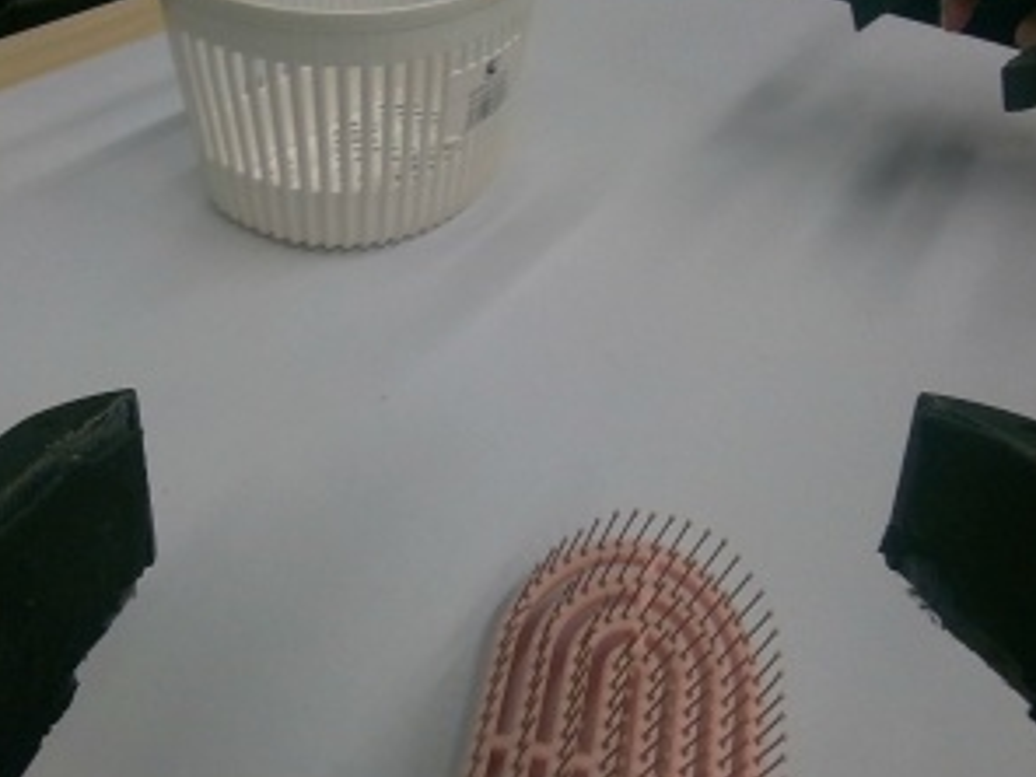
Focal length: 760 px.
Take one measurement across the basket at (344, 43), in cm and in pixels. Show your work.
Real span: about 12.3 cm
Edges: (187, 98), (505, 98)
Span in the image = 505 - 187 = 318 px
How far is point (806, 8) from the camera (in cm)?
55.7
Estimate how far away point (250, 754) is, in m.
0.188
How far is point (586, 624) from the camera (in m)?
0.203
